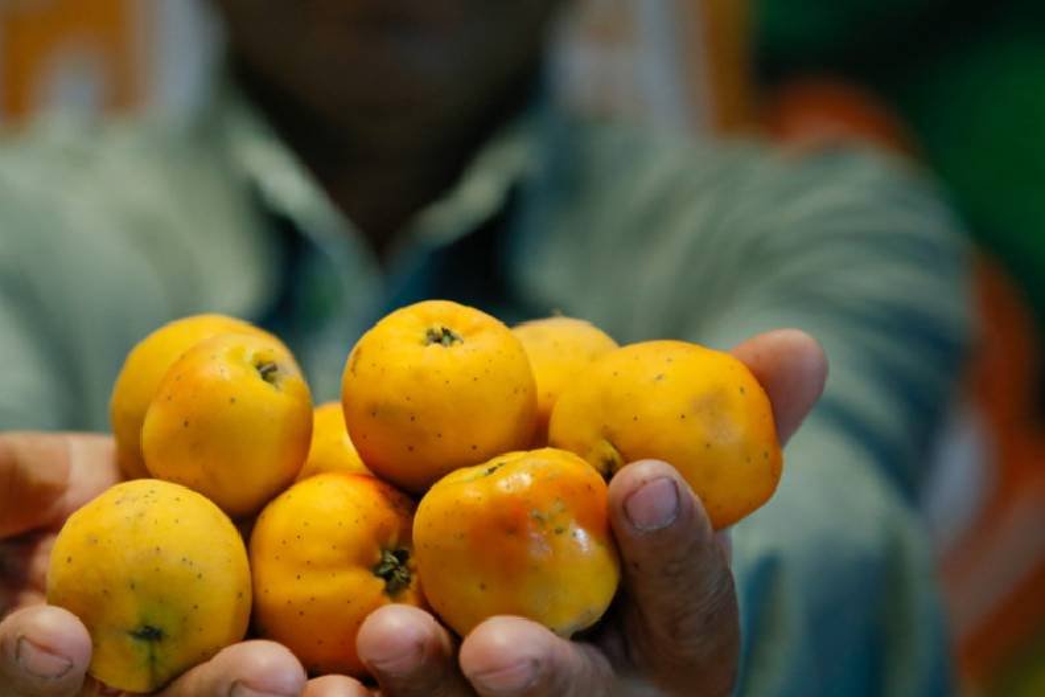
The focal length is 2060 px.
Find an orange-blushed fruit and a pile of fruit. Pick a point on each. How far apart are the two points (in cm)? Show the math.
Orange-blushed fruit: pixel (677, 422), depth ≈ 44.4 cm
Pile of fruit: pixel (386, 480), depth ≈ 46.5 cm
Offset in the image plane ≈ 6.4 cm
Depth offset = 46.5 - 44.4 = 2.1 cm
Total distance = √(offset in the image plane² + depth offset²) = √(6.4² + 2.1²) = 6.7 cm
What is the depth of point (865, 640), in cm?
57.1
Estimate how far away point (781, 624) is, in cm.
52.4
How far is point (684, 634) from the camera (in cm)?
44.6
